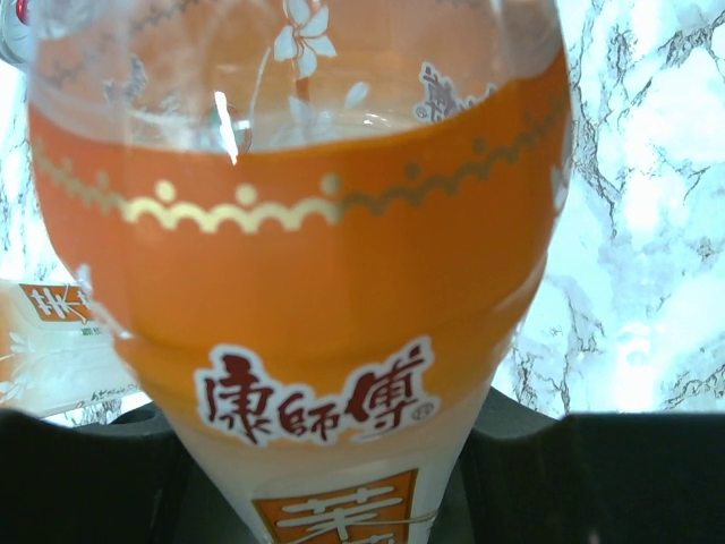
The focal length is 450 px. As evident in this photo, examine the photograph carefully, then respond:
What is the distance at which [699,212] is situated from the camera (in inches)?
8.69

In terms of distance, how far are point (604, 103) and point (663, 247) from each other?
0.082m

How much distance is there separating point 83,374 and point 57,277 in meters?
0.216

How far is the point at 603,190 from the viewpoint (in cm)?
23.4

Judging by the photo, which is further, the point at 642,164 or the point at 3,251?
the point at 3,251

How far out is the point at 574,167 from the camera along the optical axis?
23.8cm

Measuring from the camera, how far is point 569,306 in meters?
0.237

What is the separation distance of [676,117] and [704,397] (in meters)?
0.142

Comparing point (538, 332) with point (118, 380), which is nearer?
point (118, 380)

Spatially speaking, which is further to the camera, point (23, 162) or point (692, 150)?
point (23, 162)

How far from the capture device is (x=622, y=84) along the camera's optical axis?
0.765 ft

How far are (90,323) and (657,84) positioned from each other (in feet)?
0.979

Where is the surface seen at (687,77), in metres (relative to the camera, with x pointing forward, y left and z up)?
(0.224, -0.164, 0.102)

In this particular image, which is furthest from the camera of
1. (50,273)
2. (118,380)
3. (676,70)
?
(50,273)

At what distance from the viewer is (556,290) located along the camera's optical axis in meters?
0.240

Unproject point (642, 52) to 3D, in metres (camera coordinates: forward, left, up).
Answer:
(0.231, -0.146, 0.118)

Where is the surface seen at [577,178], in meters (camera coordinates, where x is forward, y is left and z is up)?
(0.237, -0.114, 0.053)

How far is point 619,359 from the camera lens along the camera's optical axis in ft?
0.753

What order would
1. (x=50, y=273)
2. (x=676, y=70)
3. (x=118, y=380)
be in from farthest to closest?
(x=50, y=273) → (x=676, y=70) → (x=118, y=380)

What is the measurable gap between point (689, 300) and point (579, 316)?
0.052 meters

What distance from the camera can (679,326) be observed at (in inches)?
8.73

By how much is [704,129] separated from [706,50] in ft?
0.132

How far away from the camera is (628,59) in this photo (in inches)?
9.15
